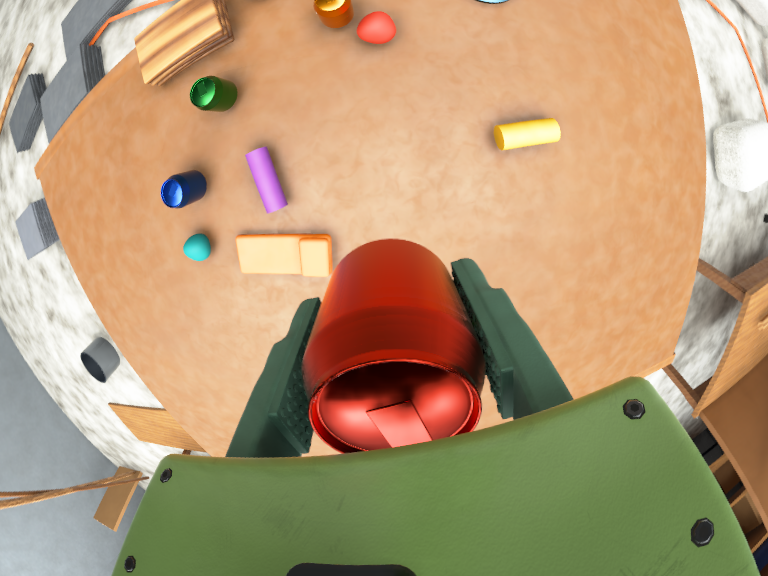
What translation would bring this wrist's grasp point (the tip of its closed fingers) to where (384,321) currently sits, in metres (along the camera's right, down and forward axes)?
(-0.002, 0.007, -0.068)

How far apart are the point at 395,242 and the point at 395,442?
0.261ft

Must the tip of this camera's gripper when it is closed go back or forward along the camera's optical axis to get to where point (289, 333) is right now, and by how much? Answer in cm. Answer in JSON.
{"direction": "back", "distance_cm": 3.1}

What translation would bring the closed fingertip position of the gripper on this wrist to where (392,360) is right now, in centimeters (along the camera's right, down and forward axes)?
(0.0, 1.5, -7.6)

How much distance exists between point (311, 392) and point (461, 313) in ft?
0.170

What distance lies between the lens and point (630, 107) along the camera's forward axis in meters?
0.389

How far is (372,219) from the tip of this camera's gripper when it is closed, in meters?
0.395

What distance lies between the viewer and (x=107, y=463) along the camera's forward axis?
3.141 m

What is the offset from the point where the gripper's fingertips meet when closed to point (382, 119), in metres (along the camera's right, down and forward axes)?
(-0.005, -0.277, 0.294)

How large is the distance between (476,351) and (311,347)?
4.9 cm

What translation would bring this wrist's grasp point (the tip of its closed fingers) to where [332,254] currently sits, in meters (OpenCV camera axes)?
(-0.098, -0.064, 0.406)

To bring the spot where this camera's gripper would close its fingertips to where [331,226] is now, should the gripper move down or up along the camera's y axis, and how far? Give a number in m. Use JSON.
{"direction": "up", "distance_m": 0.112}

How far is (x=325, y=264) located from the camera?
20.75 inches

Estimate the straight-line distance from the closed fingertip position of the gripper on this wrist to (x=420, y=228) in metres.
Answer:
0.402

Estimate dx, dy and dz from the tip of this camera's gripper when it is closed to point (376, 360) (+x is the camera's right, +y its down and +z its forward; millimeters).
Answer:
(-4, 15, -76)

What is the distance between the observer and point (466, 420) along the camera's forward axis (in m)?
0.087

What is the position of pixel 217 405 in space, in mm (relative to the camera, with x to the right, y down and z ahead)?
(-508, 358, 774)

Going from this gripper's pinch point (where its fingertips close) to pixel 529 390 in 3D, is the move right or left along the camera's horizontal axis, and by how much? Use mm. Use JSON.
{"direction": "right", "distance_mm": 30}

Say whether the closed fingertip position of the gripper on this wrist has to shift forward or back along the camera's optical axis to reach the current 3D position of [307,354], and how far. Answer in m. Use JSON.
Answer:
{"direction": "back", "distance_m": 0.059}

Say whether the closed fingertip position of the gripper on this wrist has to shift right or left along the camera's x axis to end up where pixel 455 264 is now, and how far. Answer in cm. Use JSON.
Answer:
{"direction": "right", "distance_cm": 2.8}
